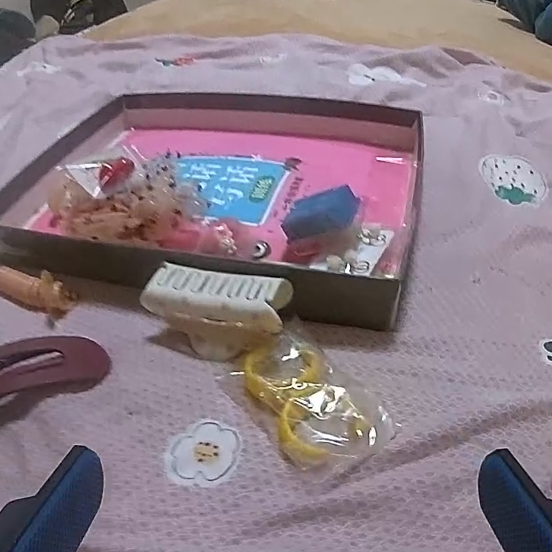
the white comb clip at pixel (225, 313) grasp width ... 5 cm
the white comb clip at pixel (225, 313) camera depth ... 23 cm
